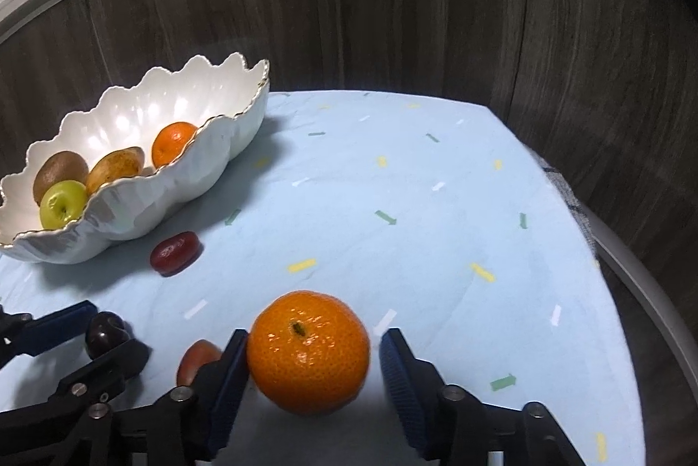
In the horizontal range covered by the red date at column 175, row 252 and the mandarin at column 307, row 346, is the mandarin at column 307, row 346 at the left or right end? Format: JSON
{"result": "right"}
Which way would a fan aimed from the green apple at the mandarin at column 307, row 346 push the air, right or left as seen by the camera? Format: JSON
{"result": "right"}
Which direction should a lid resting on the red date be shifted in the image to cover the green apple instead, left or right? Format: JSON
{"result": "left"}
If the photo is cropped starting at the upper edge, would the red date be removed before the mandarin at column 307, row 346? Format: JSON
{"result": "yes"}
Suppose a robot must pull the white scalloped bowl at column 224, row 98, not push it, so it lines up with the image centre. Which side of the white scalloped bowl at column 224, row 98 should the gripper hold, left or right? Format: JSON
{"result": "right"}
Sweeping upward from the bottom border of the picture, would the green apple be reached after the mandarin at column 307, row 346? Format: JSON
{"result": "yes"}
